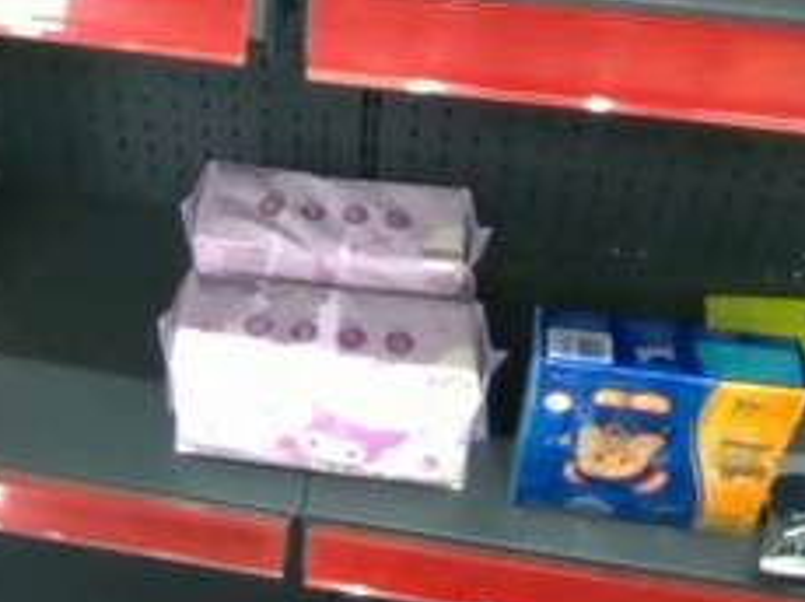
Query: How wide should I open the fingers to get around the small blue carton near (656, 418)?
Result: 16.0cm
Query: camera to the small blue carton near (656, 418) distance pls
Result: 69.2cm
